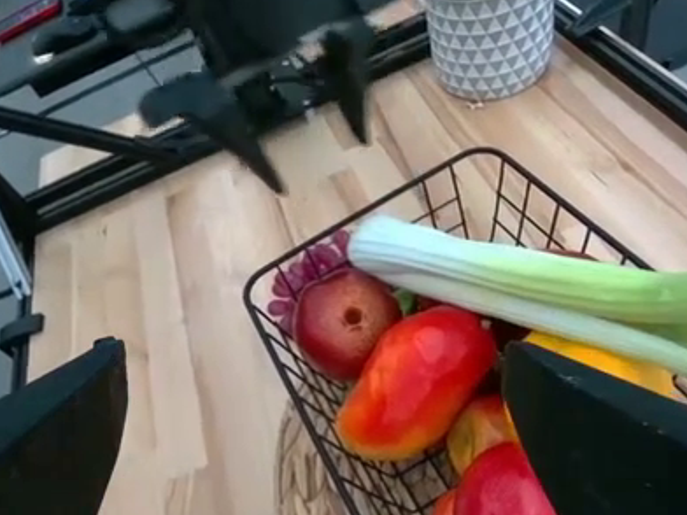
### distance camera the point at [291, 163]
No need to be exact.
28 inches

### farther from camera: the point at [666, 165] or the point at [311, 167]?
the point at [311, 167]

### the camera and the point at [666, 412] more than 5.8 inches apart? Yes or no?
no

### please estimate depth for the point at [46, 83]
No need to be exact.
37 inches

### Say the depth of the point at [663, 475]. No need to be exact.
3 inches

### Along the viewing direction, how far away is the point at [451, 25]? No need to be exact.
25 inches

